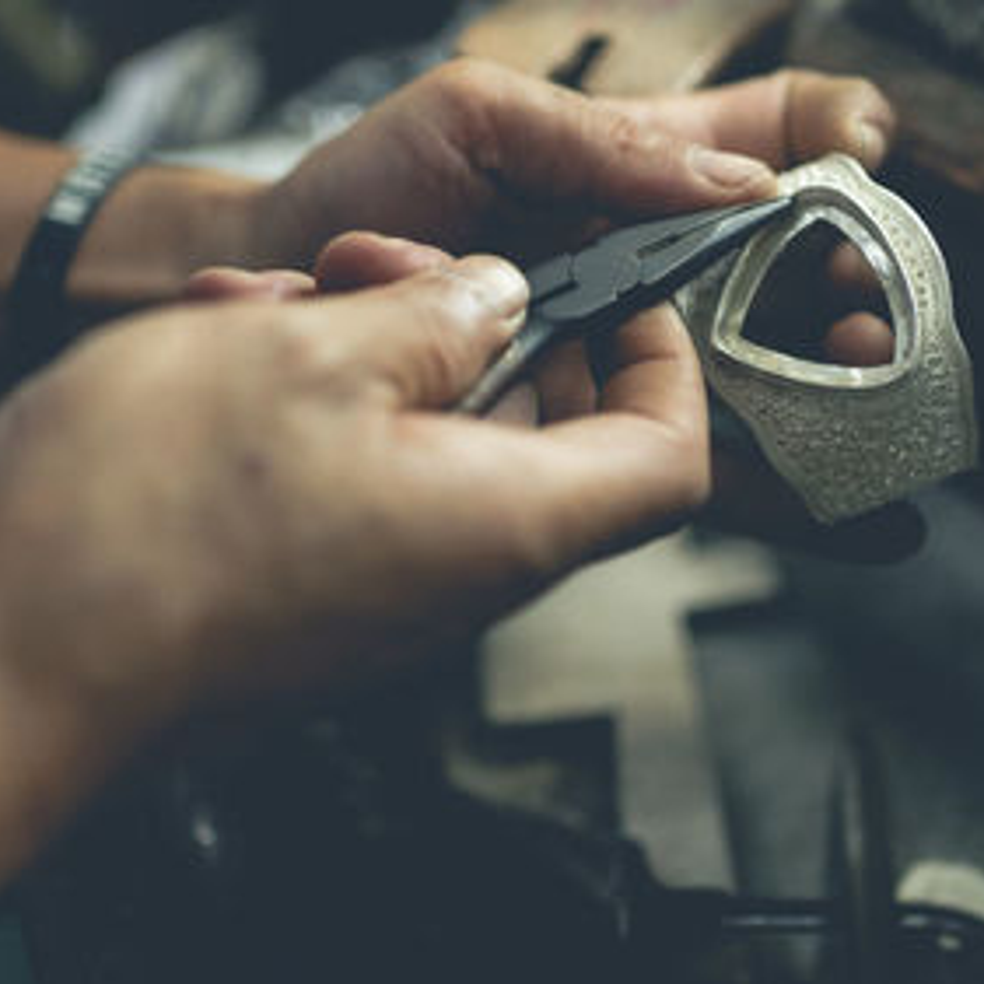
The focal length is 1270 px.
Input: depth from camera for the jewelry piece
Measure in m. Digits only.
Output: 0.229
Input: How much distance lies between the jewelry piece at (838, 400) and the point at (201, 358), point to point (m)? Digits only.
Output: 0.113
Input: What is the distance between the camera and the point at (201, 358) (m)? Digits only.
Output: 0.185
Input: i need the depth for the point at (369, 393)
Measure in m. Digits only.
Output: 0.188
